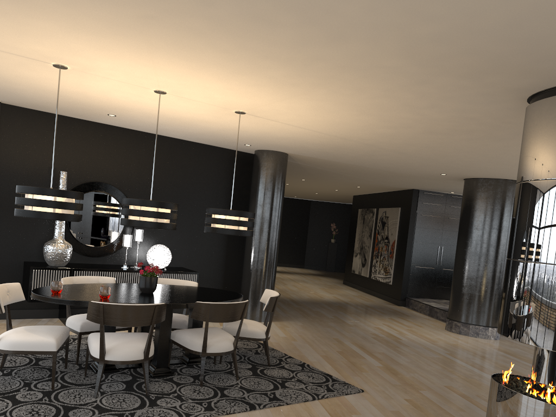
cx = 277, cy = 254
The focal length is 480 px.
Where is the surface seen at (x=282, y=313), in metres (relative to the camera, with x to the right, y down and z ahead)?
(0.08, 1.07, 8.68)

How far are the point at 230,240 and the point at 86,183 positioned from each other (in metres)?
2.44

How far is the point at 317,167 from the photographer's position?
9.03 meters

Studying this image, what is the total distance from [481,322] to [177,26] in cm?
714

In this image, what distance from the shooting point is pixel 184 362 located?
198 inches

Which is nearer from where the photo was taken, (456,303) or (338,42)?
(338,42)

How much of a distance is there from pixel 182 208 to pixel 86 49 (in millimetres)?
3932

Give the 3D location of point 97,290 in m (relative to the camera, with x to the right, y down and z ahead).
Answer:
(-1.74, 0.34, 4.62)

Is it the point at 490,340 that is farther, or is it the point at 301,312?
the point at 301,312

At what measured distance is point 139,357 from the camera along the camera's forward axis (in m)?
4.04

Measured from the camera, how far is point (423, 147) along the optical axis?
6.06 metres

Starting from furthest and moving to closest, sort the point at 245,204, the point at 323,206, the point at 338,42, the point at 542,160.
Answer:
1. the point at 323,206
2. the point at 245,204
3. the point at 542,160
4. the point at 338,42

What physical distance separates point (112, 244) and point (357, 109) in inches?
161

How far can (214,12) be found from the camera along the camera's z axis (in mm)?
2753

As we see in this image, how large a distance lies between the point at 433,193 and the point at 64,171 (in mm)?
8071

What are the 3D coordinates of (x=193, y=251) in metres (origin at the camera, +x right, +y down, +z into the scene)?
(-1.36, -0.04, 7.65)

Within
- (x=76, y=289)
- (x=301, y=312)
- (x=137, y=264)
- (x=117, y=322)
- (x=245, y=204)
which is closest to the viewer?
(x=117, y=322)

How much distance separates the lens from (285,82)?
3930 mm

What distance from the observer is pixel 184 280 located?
18.8 feet

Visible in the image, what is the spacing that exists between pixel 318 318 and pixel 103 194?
4166mm

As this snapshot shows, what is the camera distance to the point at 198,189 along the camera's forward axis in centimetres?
759

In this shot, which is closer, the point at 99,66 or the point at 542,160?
the point at 542,160

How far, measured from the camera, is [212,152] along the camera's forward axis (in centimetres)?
765
